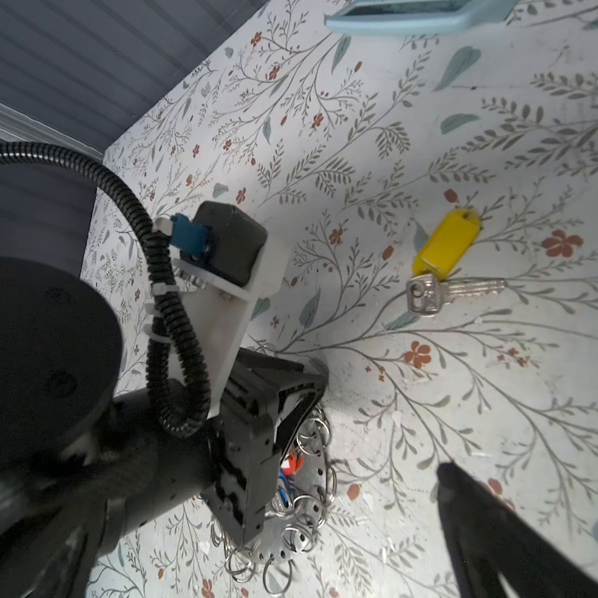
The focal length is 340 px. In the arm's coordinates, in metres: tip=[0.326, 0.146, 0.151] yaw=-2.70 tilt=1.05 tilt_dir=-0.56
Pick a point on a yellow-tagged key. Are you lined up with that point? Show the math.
Yellow-tagged key: pixel (453, 237)
Going straight down, the gripper lands at: (436, 450)
Error right in the image ≈ 0.032 m
Error up in the image ≈ 0.113 m
Image right, in the arm's axes = (cos(yaw), sin(yaw)) = (cos(-2.70), sin(-2.70)) = (-0.904, -0.427)
Image up, in the arm's axes = (-sin(yaw), cos(yaw)) = (0.427, -0.904)
Move = error right * image right + error up * image up = 0.032 * (-0.904, -0.427) + 0.113 * (0.427, -0.904) = (0.019, -0.116) m
New position = tip + move = (0.326, 0.146) + (0.019, -0.116) = (0.345, 0.030) m
Distance to move = sqrt(0.019^2 + (-0.116)^2) = 0.118 m
Lined up (within 0.02 m)? 0.118 >= 0.02, so no
